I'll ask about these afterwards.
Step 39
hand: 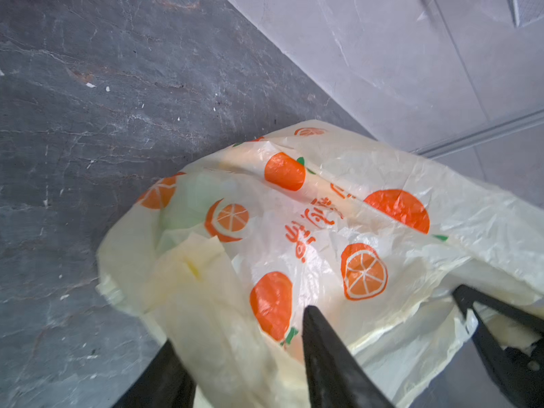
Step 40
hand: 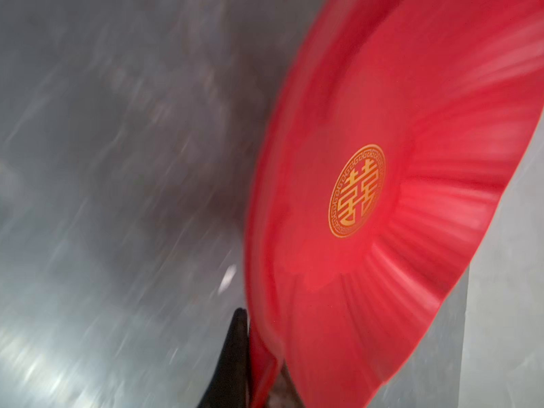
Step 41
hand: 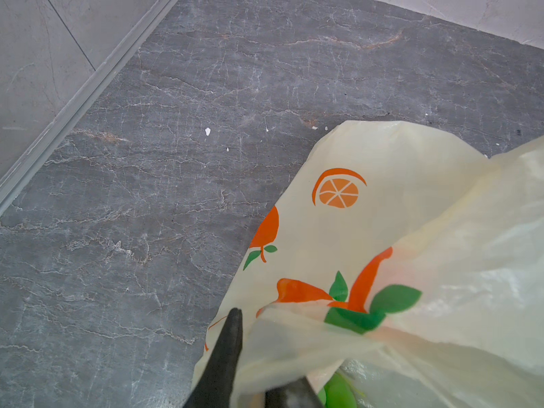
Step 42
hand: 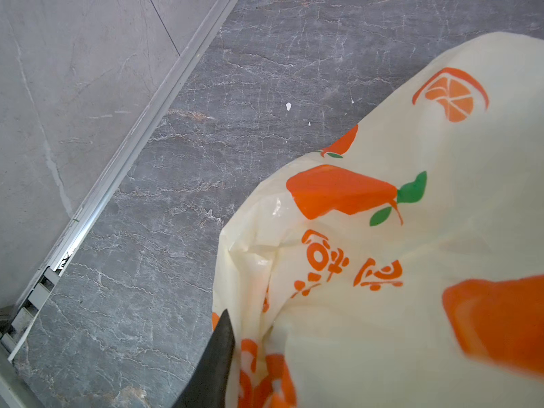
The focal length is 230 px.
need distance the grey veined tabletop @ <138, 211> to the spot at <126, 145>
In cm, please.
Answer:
Straight line: 14.2 centimeters.
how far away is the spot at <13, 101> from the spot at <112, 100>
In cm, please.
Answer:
Somewhere around 10.8 centimeters.
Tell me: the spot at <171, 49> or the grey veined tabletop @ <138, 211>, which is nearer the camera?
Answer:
The grey veined tabletop @ <138, 211> is closer to the camera.
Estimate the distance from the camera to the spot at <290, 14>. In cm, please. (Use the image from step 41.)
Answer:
It's about 34.8 centimeters away.
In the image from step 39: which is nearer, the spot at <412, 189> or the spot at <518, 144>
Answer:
The spot at <412, 189> is nearer the lens.
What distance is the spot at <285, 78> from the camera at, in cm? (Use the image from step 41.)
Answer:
Somewhere near 30.4 centimeters.
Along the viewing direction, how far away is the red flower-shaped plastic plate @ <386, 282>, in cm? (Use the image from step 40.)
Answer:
Somewhere near 18.8 centimeters.
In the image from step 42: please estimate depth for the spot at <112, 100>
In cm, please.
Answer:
Somewhere near 30.2 centimeters.
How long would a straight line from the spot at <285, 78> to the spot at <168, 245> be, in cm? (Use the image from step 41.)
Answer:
They're about 24.6 centimeters apart.
